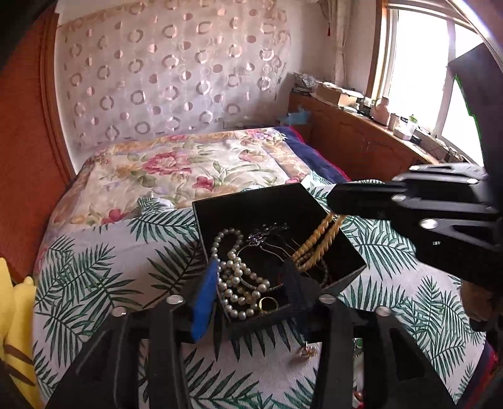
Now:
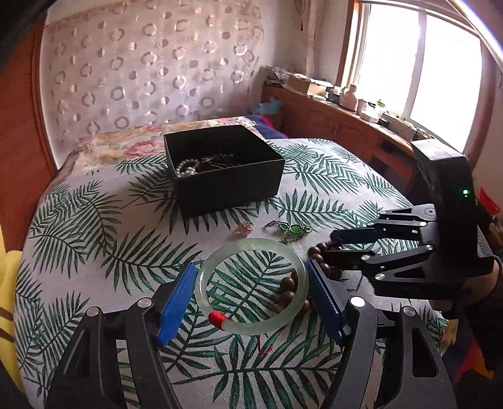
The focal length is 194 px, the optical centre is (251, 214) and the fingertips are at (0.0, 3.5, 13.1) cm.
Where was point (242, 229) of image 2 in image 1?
[305, 351]
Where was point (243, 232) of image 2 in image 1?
[306, 354]
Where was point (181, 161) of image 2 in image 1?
[218, 234]
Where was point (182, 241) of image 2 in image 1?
[233, 370]
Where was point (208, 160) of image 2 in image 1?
[259, 244]
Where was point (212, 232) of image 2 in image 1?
[270, 356]
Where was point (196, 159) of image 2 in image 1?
[237, 228]
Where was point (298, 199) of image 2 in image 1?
[364, 293]
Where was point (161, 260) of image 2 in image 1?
[210, 391]
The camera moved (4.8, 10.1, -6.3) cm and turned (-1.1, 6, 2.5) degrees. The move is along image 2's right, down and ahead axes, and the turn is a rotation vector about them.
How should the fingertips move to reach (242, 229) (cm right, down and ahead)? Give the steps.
Same point in image 1: (305, 351)
Lens distortion: too large to triangulate
Depth by eye ≈ 20.1 cm
Right of the camera = (x - centre x) * depth / focal length = (242 - 251) * 20.1 / 194 = -0.9 cm
Down from the camera = (y - centre y) * depth / focal length = (229 - 214) * 20.1 / 194 = 1.6 cm
From the fingertips = (right, down, depth) - fingertips = (-0.9, 1.6, 20.1) - (0.0, 3.5, 13.1) = (-0.9, -1.9, 7.0) cm
Between the fingers? no
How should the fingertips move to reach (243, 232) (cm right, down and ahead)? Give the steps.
Same point in image 1: (306, 354)
Lens distortion: too large to triangulate
Depth by eye ≈ 20.2 cm
Right of the camera = (x - centre x) * depth / focal length = (243 - 251) * 20.2 / 194 = -0.8 cm
Down from the camera = (y - centre y) * depth / focal length = (232 - 214) * 20.2 / 194 = 1.9 cm
From the fingertips = (right, down, depth) - fingertips = (-0.8, 1.9, 20.2) - (0.0, 3.5, 13.1) = (-0.8, -1.6, 7.1) cm
Between the fingers? no
